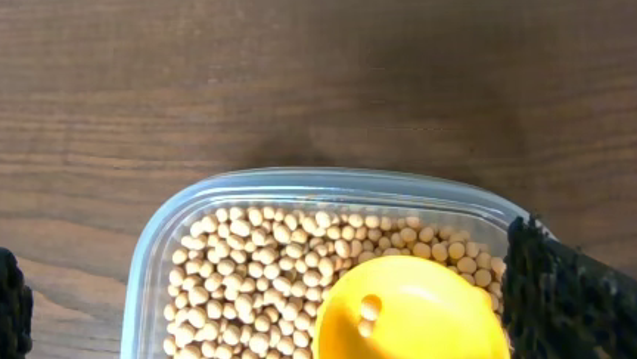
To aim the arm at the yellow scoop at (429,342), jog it 0.066 m right and 0.077 m down.
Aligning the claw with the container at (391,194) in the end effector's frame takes 0.052 m right and 0.029 m down.
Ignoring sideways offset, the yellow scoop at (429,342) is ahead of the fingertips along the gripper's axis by 0.054 m.
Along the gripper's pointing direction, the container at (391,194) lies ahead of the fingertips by 0.078 m.
